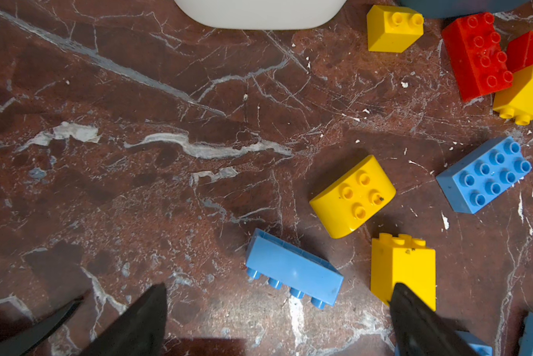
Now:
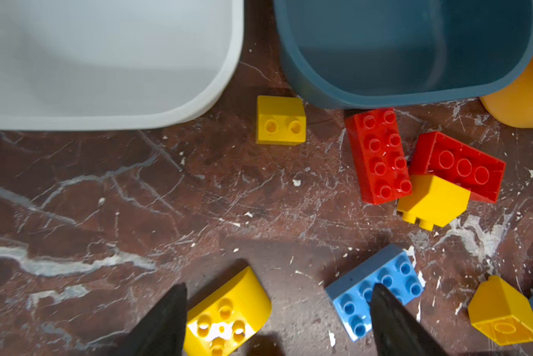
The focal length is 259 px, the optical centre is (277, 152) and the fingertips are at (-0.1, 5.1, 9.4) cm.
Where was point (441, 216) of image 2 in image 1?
out of view
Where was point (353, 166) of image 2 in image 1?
[452, 71]
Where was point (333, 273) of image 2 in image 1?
[441, 164]
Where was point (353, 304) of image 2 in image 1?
[473, 176]
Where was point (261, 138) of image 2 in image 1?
[386, 33]
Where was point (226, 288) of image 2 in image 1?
[357, 167]
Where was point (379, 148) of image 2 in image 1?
[483, 44]
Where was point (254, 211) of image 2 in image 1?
[370, 108]
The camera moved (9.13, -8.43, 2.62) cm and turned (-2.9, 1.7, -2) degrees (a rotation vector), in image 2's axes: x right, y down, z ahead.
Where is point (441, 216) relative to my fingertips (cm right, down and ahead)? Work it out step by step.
Match in image 1: out of view, so can't triangulate
Depth ≈ 19.1 cm
Right of the camera ≈ 12.1 cm
Down from the camera ≈ 4.4 cm
From the fingertips = (right, down, depth) − fingertips = (12.1, 4.4, 19.1) − (-0.1, 5.1, 9.4) = (12.2, -0.7, 9.7) cm
Between the fingers? no
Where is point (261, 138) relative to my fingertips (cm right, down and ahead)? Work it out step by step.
Match in image 1: (386, 33)
Lens distortion: small
Corrected for the turn = (386, 33) rotated by (2.9, -1.7, 2) degrees = (384, 22)
Shift in x = 384 − 261 = 123 px
Pixels from centre = 384 − 277 = 107 px
Depth = (focal length × move right − pixels from centre × move ahead) / shift = (259 × 9.13 − 107 × 2.62) / 123 = (2364.67 − 280.34) / 123 = 2084.33 / 123 = 16.9 cm
Right of the camera = (x − centre x) × depth / focal length = (261 − 277) × 16.9 / 259 = -1.0 cm
Down from the camera = (y − centre y) × depth / focal length = (138 − 152) × 16.9 / 259 = -0.9 cm
From the fingertips = (right, down, depth) − fingertips = (-1.0, -0.9, 16.9) − (-0.1, 5.1, 9.4) = (-0.9, -6.0, 7.5) cm
Between the fingers? no
